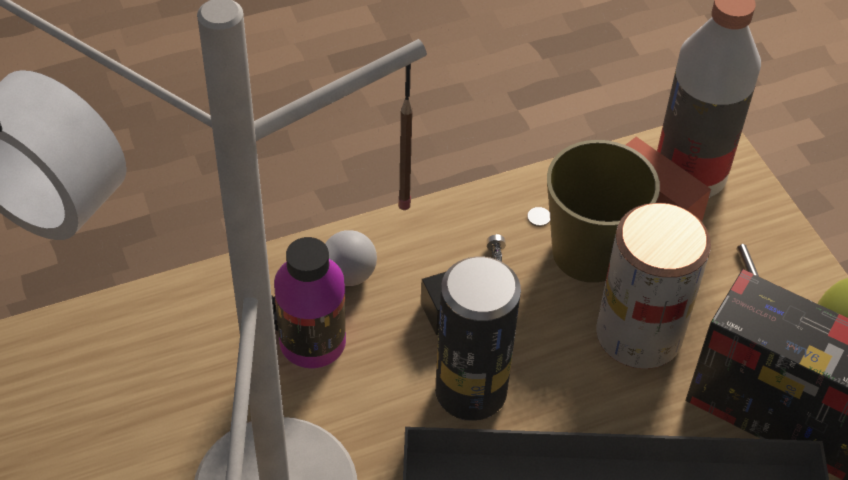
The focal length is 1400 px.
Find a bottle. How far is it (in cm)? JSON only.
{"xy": [310, 305], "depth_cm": 98.6}
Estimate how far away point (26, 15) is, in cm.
71.1
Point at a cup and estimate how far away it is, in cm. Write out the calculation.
Location: (596, 195)
Endpoints: (554, 259), (626, 146)
Size in pixels = sqrt((626 - 554)**2 + (259 - 146)**2) = 134 px
Real size ~ 10.4 cm
Depth = focal length * real size / size in pixels = 1400 * 10.4 / 134 = 108.7 cm
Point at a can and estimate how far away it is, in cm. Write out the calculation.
Location: (476, 337)
Endpoints: (438, 336), (513, 341)
Size in pixels = sqrt((513 - 438)**2 + (341 - 336)**2) = 75 px
Real size ~ 5.1 cm
Depth = focal length * real size / size in pixels = 1400 * 5.1 / 75 = 95.2 cm
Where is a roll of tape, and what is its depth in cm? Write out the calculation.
Location: (58, 153)
Endpoints: (62, 239), (63, 85)
Size in pixels = sqrt((63 - 62)**2 + (239 - 85)**2) = 154 px
Real size ~ 9.7 cm
Depth = focal length * real size / size in pixels = 1400 * 9.7 / 154 = 88.2 cm
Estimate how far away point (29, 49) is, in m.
2.287
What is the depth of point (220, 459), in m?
0.979
